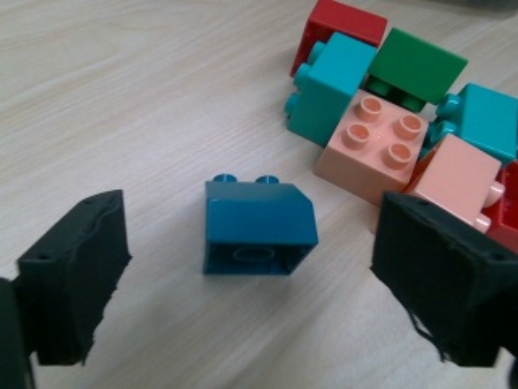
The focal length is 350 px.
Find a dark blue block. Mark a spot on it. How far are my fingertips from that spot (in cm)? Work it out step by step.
Where the fingertips would meet: pixel (253, 214), depth ≈ 11.2 cm
Dark blue block: pixel (259, 224), depth ≈ 9.1 cm
Forward = object depth − fingertip depth = 9.1 − 11.2 = -2.1 cm
Right of the fingertips ≈ 0.0 cm
Down from the fingertips ≈ 0.1 cm
Distance = √(forward² + right² + down²) = √((-2.1)² + 0.0² + 0.1²) = 2.1 cm
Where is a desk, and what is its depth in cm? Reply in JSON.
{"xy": [42, 98], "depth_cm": 15.6}
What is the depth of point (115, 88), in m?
0.162
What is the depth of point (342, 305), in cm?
12.0
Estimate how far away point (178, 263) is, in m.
0.123
